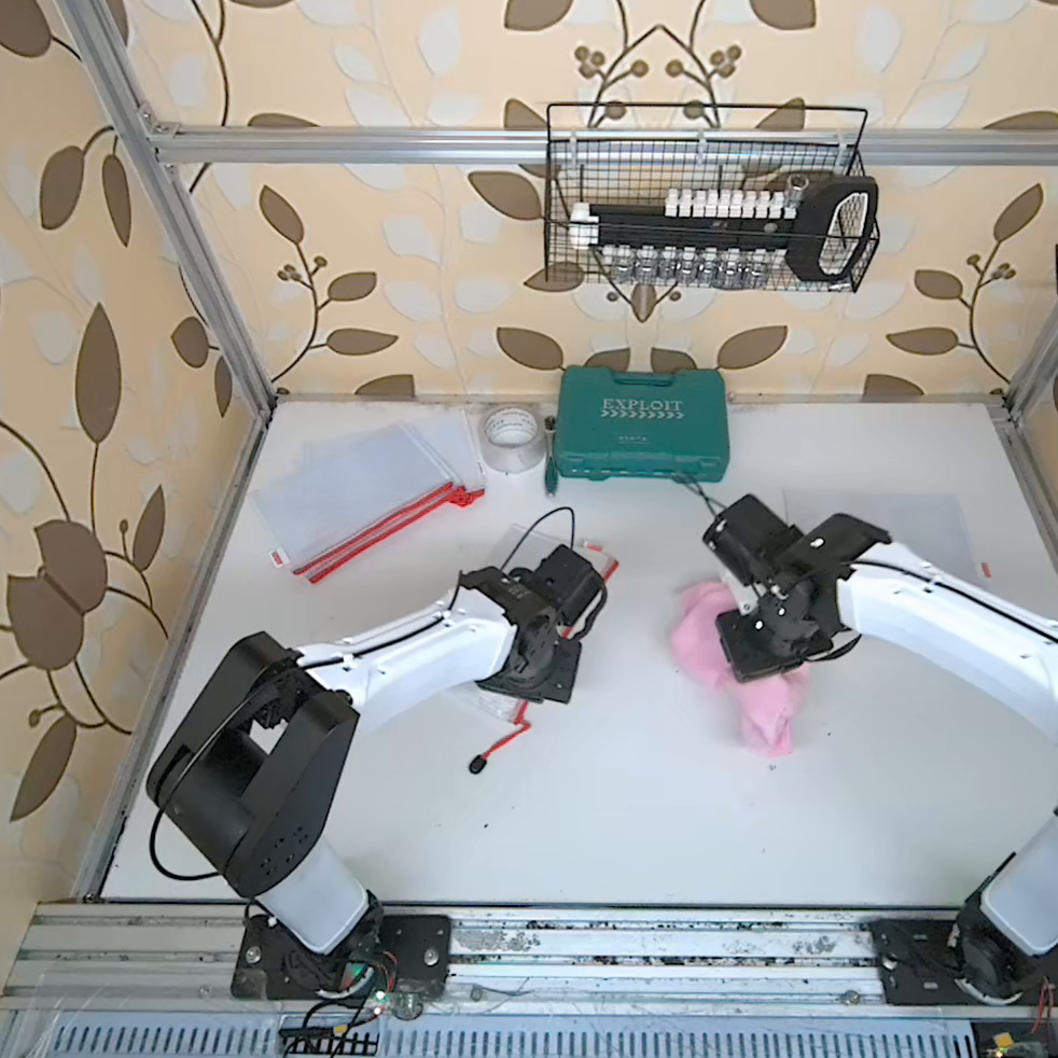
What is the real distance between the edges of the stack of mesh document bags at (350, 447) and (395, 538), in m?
0.17
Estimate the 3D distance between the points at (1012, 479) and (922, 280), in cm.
31.4
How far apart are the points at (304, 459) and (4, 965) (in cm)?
65.0
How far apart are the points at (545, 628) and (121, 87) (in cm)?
76.5
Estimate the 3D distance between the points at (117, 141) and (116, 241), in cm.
11.4
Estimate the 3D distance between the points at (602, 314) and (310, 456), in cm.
47.2
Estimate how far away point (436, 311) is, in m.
1.14
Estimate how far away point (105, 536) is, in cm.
88.1
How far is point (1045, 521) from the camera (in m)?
1.11
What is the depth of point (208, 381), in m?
1.14
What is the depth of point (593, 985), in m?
0.74
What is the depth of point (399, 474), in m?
1.16
